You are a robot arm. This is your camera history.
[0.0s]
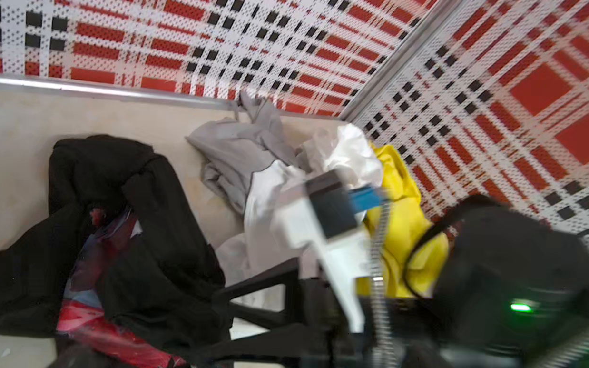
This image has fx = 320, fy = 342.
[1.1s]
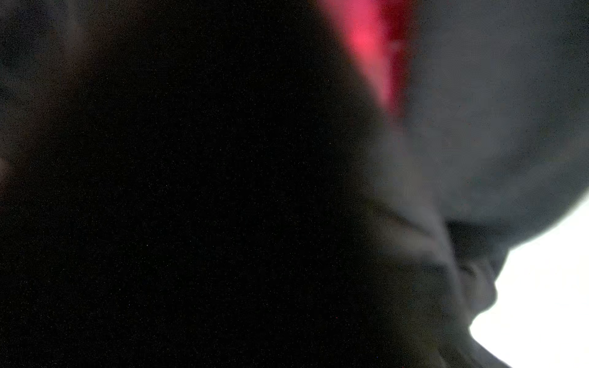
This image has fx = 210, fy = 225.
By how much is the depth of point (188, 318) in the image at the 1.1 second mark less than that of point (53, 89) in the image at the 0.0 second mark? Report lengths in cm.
36.8 cm
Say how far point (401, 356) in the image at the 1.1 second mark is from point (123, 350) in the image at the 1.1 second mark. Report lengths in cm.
8.6 cm
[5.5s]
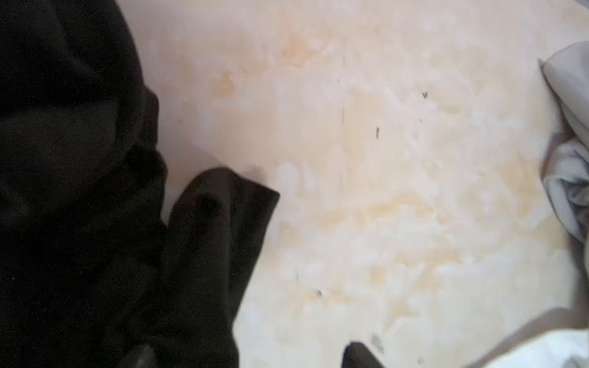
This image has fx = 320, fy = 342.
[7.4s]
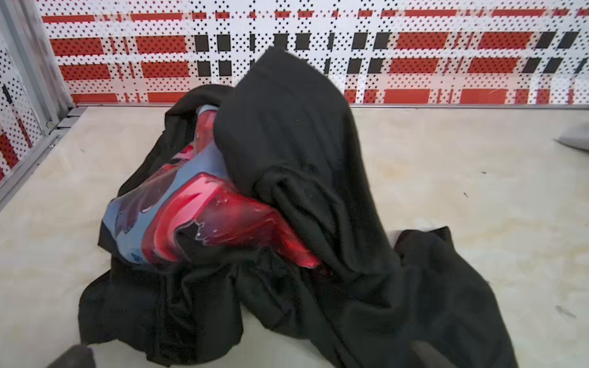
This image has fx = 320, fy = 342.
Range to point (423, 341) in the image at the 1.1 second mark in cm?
7.2 cm
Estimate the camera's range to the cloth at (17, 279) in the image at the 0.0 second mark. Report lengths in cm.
27.2 cm
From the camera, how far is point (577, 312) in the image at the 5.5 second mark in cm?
27.0 cm
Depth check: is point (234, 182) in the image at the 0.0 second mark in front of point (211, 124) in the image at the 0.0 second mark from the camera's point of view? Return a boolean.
True
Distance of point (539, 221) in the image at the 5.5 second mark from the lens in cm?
26.2 cm
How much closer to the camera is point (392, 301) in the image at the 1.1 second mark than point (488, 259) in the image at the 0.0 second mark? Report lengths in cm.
10.3 cm
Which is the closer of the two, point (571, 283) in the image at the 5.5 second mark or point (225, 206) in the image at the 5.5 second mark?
Point (225, 206) in the image at the 5.5 second mark
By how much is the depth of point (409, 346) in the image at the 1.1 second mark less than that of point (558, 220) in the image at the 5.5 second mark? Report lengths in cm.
20.2 cm
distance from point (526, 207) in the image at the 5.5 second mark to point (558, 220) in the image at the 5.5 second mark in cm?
3.7 cm
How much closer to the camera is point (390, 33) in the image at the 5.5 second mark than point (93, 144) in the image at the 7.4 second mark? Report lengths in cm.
13.0 cm
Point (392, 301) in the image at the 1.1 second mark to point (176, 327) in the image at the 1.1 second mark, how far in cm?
7.7 cm
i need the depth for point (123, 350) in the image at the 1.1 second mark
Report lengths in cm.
6.1 cm
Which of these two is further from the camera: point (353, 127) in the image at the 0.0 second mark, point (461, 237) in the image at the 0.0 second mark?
Point (353, 127) in the image at the 0.0 second mark
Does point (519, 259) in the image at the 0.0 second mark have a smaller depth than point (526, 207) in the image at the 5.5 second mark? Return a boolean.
True
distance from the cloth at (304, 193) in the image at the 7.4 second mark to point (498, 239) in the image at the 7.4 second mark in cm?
21.9 cm
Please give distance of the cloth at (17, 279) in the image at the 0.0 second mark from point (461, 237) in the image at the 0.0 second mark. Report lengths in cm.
37.1 cm
